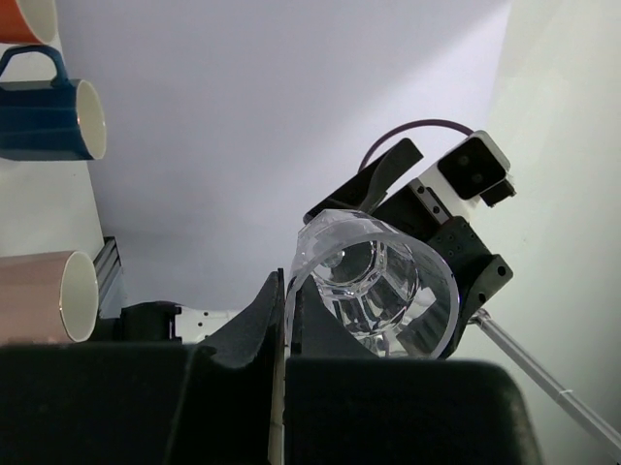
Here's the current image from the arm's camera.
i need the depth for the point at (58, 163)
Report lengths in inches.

approx. 22.4 in

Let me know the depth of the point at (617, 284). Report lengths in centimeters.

approx. 124.9 cm

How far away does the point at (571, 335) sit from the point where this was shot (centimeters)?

approx. 131.2 cm

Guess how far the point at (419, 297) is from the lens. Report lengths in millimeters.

approx. 153 mm

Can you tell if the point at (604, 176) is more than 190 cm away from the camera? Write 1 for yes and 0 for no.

0

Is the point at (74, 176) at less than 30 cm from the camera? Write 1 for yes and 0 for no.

0

